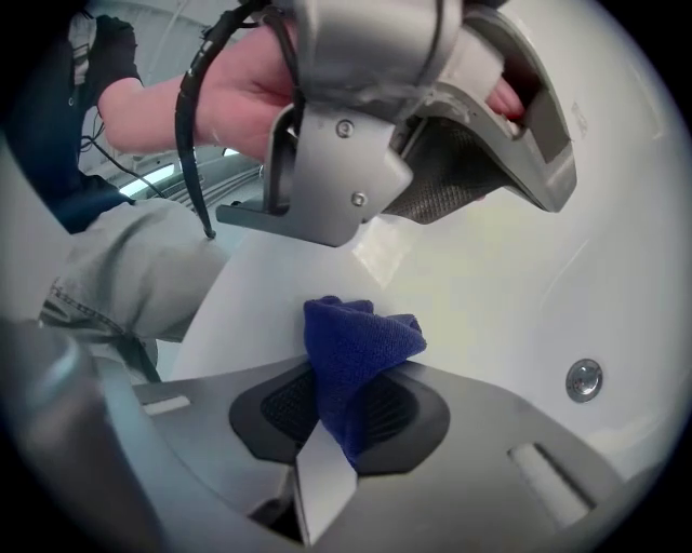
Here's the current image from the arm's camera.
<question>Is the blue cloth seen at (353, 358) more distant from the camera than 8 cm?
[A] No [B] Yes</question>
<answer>[A]</answer>
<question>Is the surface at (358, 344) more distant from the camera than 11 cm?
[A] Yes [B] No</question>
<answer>[B]</answer>
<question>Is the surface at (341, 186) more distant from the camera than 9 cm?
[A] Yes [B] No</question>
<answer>[B]</answer>
